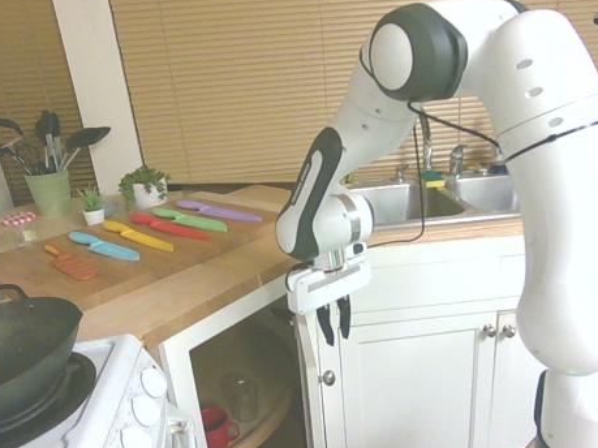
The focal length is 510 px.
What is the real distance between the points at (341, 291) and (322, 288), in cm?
5.2
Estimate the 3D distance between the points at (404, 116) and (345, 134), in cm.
8.7
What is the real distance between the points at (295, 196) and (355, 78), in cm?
21.1
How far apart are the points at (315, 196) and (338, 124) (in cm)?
11.3
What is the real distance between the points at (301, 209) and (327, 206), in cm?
7.0
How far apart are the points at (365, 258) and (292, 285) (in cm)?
17.6
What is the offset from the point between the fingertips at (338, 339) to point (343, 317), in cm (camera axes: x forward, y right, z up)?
-0.8, 1.1, 4.8
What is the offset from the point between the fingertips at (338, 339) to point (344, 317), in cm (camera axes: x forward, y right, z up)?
-1.2, 1.3, 4.8
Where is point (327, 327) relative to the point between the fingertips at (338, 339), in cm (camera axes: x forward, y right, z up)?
-3.7, -2.3, 3.0
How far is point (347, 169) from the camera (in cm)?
76.5
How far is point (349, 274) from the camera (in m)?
1.05
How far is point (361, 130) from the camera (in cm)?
72.6
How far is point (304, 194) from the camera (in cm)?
81.3
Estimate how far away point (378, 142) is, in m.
0.73
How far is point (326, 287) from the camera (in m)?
1.02
